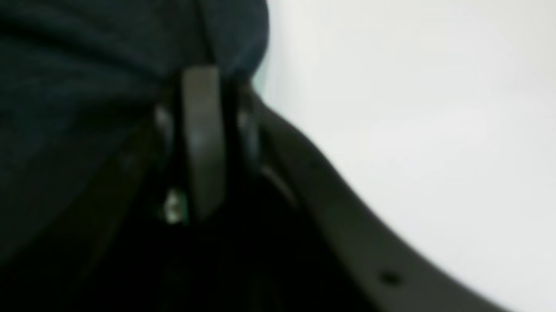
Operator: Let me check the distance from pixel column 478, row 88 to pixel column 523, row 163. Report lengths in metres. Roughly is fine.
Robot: 0.02 m.
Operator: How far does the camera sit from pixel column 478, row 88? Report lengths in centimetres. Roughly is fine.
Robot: 12 cm.
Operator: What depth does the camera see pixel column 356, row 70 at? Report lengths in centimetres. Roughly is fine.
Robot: 12 cm.
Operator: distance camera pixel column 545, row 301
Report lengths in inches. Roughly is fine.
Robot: 4 in.
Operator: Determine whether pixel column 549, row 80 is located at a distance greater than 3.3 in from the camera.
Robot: Yes.
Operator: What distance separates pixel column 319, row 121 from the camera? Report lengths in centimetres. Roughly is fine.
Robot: 12 cm.
